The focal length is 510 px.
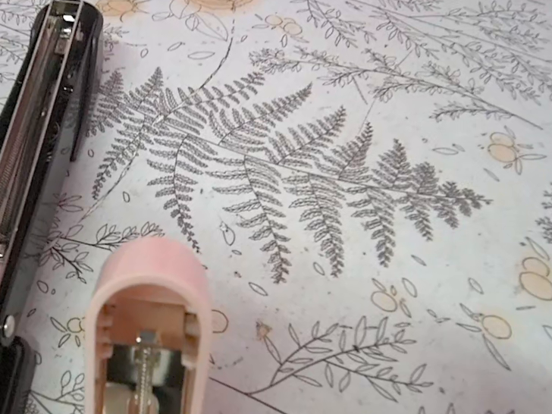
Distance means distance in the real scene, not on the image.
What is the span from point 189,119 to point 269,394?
0.115 m

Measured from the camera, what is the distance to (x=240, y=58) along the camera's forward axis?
251 mm

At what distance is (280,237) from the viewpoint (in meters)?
0.189

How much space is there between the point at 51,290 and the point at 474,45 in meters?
0.228

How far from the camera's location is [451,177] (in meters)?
0.226

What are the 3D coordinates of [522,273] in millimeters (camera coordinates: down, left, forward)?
(23, -78, 202)

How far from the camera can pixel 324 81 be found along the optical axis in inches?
9.88

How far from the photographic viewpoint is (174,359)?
0.088 metres

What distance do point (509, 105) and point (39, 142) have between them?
20.0 centimetres

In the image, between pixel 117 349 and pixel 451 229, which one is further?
pixel 451 229

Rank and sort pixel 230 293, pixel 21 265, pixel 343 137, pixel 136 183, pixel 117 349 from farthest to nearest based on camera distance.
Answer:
pixel 343 137 → pixel 136 183 → pixel 230 293 → pixel 21 265 → pixel 117 349

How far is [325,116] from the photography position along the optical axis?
0.236 m

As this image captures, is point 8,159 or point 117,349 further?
point 8,159

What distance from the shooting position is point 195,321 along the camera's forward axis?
86mm

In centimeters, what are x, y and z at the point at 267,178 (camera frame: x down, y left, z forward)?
(-0.9, 0.5, 20.6)

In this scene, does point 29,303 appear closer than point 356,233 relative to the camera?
Yes

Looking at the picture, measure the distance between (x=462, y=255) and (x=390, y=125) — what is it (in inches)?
2.47

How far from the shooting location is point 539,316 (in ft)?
0.628

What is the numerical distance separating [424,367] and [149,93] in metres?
0.145

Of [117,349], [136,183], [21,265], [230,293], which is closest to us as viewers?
[117,349]

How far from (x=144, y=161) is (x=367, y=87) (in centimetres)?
10.8

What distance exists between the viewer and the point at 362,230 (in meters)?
0.199

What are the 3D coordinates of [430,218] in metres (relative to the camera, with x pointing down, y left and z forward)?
(0.006, -0.052, 0.209)
